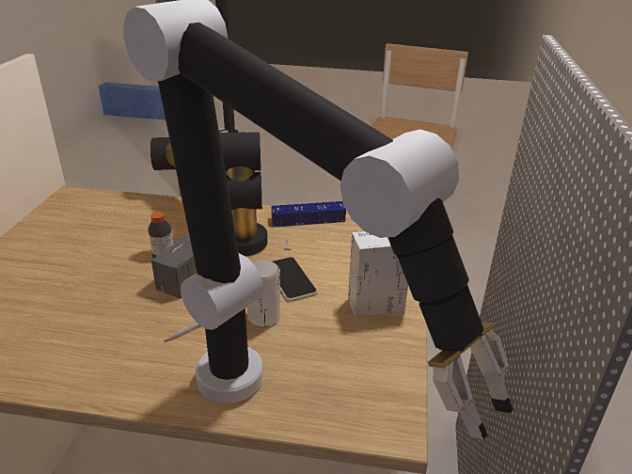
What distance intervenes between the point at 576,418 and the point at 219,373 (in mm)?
557

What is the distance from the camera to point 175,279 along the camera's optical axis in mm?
1174

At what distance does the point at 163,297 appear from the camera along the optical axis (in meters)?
1.20

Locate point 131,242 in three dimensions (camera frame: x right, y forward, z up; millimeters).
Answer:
(-450, 1381, -13)

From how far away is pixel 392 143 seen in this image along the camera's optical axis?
577 mm

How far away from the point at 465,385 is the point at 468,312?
7.8 cm

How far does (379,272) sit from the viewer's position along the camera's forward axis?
3.624 feet

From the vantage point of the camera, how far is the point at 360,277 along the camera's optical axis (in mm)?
1103

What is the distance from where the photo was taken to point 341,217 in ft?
4.83

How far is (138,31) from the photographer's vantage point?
69.0cm

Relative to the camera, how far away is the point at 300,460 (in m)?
1.77

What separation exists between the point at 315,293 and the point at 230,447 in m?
0.86

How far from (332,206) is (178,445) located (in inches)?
37.59

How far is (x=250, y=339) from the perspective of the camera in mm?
1095

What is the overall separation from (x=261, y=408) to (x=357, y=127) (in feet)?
1.82

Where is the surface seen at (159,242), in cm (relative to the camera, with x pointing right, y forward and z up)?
(-35.6, 128.7, -1.2)

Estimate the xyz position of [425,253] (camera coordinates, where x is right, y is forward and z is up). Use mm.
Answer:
(113, 576, -17)
